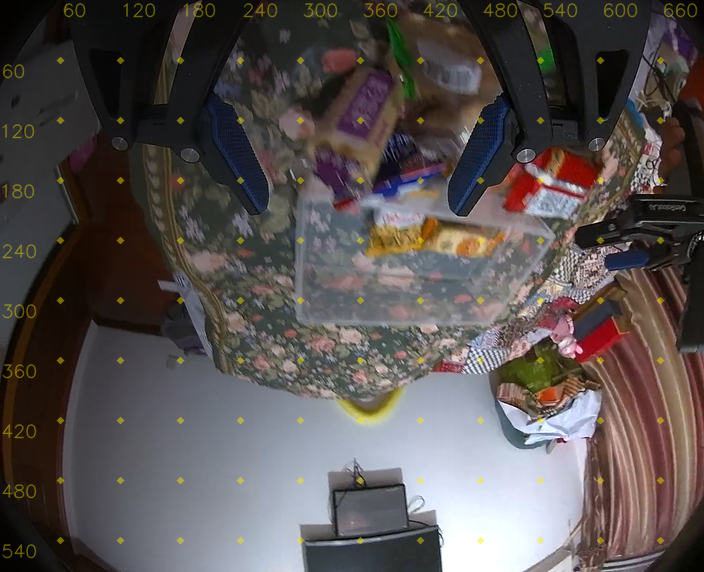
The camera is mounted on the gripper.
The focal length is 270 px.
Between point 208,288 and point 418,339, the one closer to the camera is point 208,288.
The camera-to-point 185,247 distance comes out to 27.7 centimeters.
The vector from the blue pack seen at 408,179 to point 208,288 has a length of 37.2 centimeters.
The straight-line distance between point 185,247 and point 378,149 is 25.6 centimeters.
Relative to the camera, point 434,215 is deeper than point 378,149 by 5.6 centimeters.
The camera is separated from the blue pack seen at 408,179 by 18.2 centimeters.
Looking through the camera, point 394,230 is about 27.5 centimeters away.
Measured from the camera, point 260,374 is 66.8 centimeters away.
